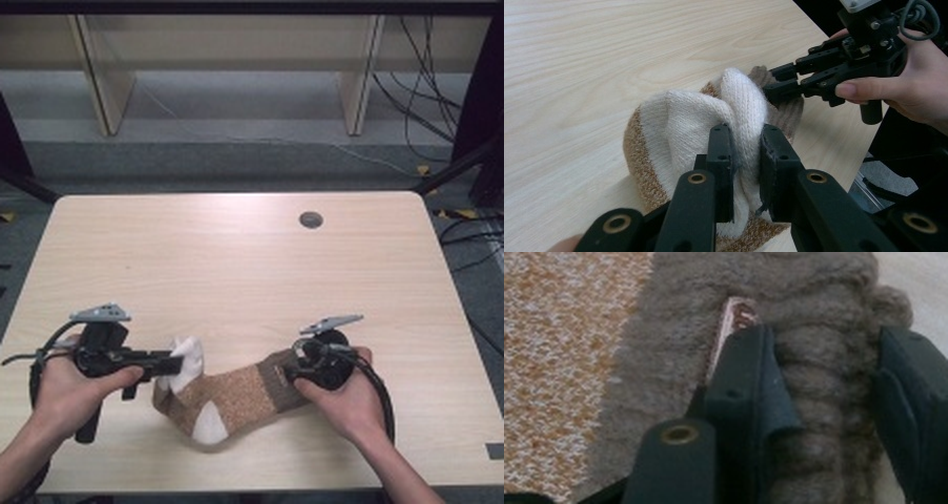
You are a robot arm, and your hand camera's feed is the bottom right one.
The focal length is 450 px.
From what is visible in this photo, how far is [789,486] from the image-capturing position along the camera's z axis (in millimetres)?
81

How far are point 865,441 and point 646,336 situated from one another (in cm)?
6.2

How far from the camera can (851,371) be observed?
0.090 metres

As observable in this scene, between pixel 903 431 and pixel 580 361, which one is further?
pixel 580 361

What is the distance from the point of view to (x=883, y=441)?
0.087 m

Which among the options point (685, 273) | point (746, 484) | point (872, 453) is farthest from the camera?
point (685, 273)

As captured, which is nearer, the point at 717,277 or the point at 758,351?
the point at 758,351

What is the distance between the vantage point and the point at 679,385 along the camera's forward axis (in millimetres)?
102

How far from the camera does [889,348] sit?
0.282ft

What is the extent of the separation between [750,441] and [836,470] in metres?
0.021

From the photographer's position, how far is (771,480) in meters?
0.081

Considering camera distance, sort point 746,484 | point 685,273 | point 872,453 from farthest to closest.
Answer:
point 685,273, point 872,453, point 746,484

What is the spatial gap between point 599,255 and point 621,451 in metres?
0.073

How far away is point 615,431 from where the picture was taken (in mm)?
114

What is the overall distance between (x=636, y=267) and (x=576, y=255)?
0.022m

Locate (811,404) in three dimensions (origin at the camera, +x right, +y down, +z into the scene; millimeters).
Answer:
(17, 5, 86)

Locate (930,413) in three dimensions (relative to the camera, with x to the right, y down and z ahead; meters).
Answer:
(0.033, 0.006, 0.069)

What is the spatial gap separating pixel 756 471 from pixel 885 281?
0.270ft

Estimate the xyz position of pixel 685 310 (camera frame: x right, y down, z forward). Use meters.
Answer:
(-0.010, -0.017, 0.112)

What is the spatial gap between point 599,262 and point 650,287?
0.087 ft

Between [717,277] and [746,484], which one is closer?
[746,484]

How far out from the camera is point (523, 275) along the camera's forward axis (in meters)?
0.153

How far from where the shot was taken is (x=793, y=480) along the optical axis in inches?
3.21
